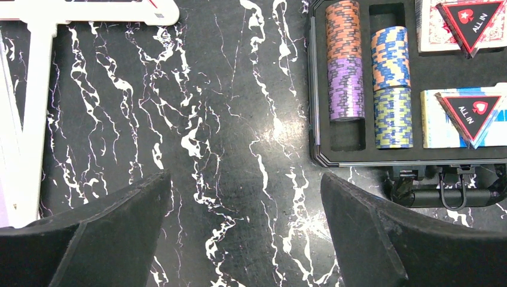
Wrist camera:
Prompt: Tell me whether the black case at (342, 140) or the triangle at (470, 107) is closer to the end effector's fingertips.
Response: Should be the black case.

